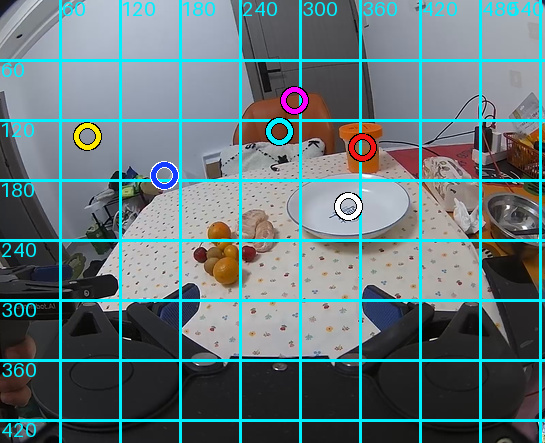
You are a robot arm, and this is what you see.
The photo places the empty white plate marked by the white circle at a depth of 458 mm.
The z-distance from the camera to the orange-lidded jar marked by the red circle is 540 mm.
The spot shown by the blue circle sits 1968 mm from the camera.
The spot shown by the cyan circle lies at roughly 1136 mm from the camera.
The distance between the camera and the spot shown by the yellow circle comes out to 1690 mm.
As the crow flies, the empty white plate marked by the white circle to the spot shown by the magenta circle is 833 mm.
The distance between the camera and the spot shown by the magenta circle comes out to 1084 mm.
